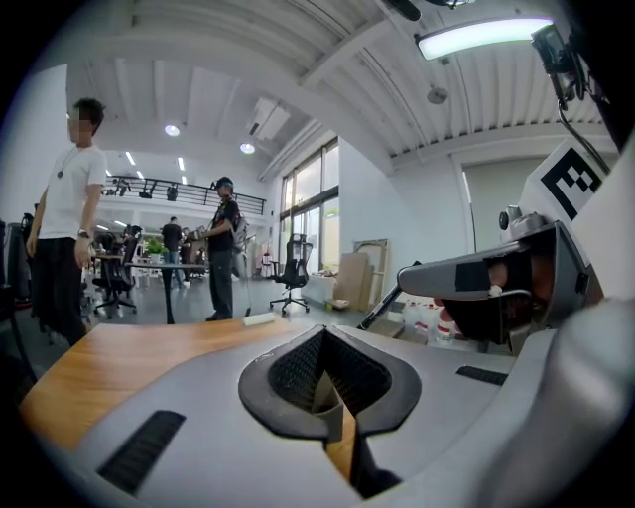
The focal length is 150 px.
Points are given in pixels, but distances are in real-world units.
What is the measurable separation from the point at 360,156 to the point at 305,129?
2233mm

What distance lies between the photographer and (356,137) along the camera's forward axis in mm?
1600

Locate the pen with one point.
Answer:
(382, 305)

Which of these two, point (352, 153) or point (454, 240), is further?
point (352, 153)

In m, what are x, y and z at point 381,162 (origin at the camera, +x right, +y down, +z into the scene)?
(0.946, -1.391, 2.016)

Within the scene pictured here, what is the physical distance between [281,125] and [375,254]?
4.72m

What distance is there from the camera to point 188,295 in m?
2.39

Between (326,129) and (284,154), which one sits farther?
(284,154)

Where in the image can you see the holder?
[324,395]

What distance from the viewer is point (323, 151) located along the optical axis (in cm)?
405.0

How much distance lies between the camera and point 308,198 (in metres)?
4.37

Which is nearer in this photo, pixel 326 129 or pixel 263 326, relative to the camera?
pixel 263 326

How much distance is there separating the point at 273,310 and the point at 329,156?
4200 mm

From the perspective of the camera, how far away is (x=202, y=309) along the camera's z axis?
1.90 metres

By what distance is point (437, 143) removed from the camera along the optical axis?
5.214 ft

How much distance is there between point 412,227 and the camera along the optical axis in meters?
2.06

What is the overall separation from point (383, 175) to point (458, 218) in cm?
145.6

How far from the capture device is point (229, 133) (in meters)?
3.91

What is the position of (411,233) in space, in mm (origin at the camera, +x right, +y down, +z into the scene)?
(1379, -283, 2060)
